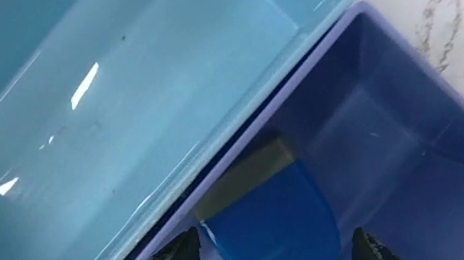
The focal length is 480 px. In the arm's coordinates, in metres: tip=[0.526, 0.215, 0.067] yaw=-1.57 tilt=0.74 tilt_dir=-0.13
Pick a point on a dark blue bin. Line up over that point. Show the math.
Dark blue bin: pixel (431, 171)
Where the gripper would land: (268, 229)
Gap right in the image ≈ 0.063 m
Gap up in the image ≈ 0.018 m
Image right, in the arm's axes = (cos(yaw), sin(yaw)) = (cos(-1.57), sin(-1.57)) = (0.001, -1.000)
Image up, in the arm's axes = (-sin(yaw), cos(yaw)) = (1.000, 0.001)
Move = gap right × image right + gap up × image up = 0.063 × (0.001, -1.000) + 0.018 × (1.000, 0.001) = (0.018, -0.063) m
New position = tip + move = (0.526, 0.215) + (0.018, -0.063) = (0.544, 0.152) m
Distance to move = √(0.018² + (-0.063)²) = 0.066 m
Already lined up (within 0.02 m)? 0.066 ≥ 0.02, so no
